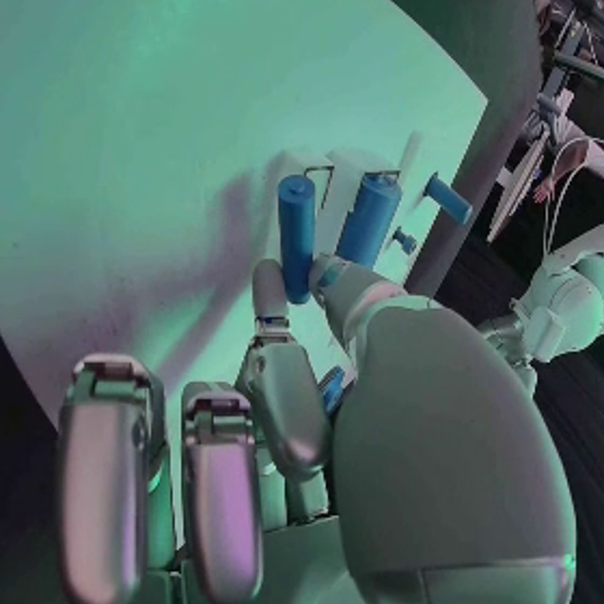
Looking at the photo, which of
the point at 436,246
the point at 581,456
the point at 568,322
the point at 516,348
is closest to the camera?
the point at 568,322

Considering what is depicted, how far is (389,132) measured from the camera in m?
0.162

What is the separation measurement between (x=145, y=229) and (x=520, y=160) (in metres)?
1.911

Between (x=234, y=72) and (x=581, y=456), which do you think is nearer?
(x=234, y=72)

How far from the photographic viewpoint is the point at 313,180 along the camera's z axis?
0.121m

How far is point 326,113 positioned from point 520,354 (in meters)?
0.363

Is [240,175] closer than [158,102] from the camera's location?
No

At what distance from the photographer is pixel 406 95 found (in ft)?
0.504

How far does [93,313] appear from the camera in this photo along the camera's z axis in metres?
0.087

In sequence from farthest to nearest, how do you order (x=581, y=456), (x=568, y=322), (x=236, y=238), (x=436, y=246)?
(x=581, y=456)
(x=436, y=246)
(x=568, y=322)
(x=236, y=238)

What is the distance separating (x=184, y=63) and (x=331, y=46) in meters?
0.060

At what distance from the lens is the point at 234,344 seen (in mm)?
160

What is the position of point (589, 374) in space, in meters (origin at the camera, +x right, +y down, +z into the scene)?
(2.431, 0.401, 1.660)

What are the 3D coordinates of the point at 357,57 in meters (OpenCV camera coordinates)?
(0.022, -0.088, 0.113)

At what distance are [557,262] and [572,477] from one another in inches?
58.64

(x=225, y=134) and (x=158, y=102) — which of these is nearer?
(x=158, y=102)

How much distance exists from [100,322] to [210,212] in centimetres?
5.1

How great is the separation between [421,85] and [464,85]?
0.081 m

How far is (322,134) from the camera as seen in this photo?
126 mm

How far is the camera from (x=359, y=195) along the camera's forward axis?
0.458 ft

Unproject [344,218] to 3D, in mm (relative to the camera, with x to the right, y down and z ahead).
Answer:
(21, -34, 147)

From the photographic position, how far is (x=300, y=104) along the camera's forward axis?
0.359 ft

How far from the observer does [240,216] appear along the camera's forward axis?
11.9 cm
